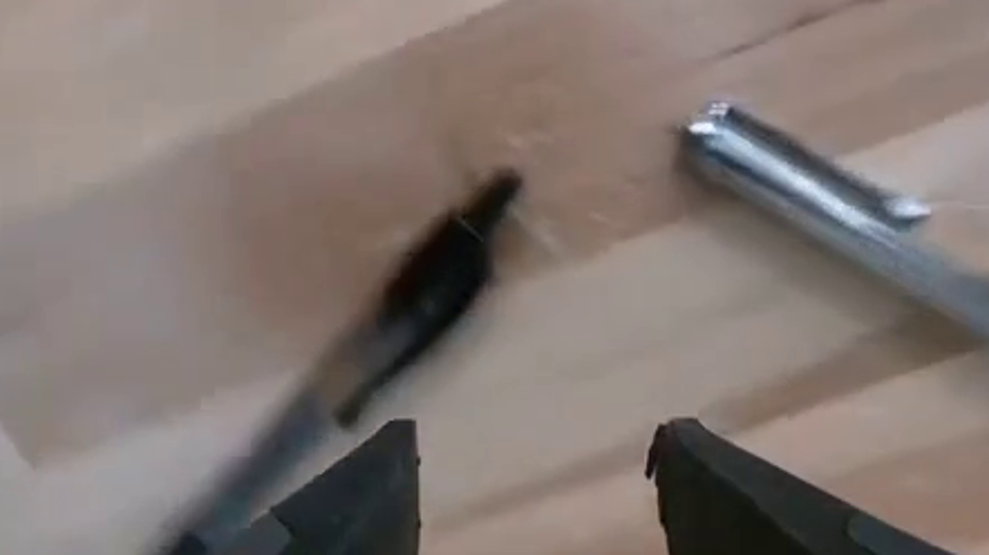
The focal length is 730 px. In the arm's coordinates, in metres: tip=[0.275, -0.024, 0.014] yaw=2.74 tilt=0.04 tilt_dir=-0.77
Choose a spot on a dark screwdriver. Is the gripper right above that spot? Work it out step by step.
Dark screwdriver: pixel (410, 303)
Where the gripper would land: (541, 370)
Offset right in the image ≈ -0.024 m
Offset up in the image ≈ 0.014 m
Image right, in the arm's axes = (cos(yaw), sin(yaw)) = (cos(2.74), sin(2.74)) = (-0.920, 0.391)
Image up, in the arm's axes = (-sin(yaw), cos(yaw)) = (-0.391, -0.920)
Move = offset right * image right + offset up * image up = -0.024 * (-0.920, 0.391) + 0.014 * (-0.391, -0.920) = (0.017, -0.022) m
New position = tip + move = (0.275, -0.024) + (0.017, -0.022) = (0.292, -0.046) m
Distance to move = sqrt(0.017^2 + (-0.022)^2) = 0.028 m
Lined up (within 0.02 m)? 0.028 >= 0.02, so no
